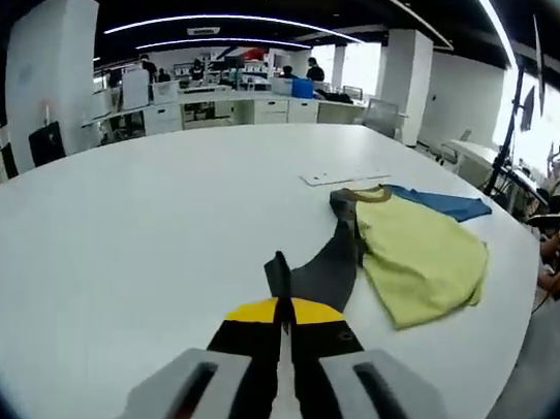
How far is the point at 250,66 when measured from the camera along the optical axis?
16.249ft

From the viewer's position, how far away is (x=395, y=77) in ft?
11.218

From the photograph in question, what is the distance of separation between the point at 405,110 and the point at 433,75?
1.603m

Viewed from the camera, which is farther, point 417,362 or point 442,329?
point 442,329

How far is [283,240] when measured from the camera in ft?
1.108

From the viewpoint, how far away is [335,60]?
5.346 m

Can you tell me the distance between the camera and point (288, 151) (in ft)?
2.230

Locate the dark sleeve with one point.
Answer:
(325, 272)

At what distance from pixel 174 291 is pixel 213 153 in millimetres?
483

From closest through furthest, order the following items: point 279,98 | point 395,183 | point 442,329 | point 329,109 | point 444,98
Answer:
point 442,329 → point 395,183 → point 279,98 → point 329,109 → point 444,98

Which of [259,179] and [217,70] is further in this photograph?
[217,70]

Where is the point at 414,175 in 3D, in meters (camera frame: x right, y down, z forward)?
(0.449, -0.111, 0.622)

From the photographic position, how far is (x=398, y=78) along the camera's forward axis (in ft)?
11.042

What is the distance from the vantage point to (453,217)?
426mm

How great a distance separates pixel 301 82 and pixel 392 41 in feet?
9.772

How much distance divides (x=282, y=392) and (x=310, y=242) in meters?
0.228

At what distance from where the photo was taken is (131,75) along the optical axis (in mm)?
1422

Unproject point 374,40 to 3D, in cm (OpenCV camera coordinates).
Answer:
(244.0, -437.7, 398.3)

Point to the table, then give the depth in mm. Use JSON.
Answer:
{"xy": [127, 223], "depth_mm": 333}
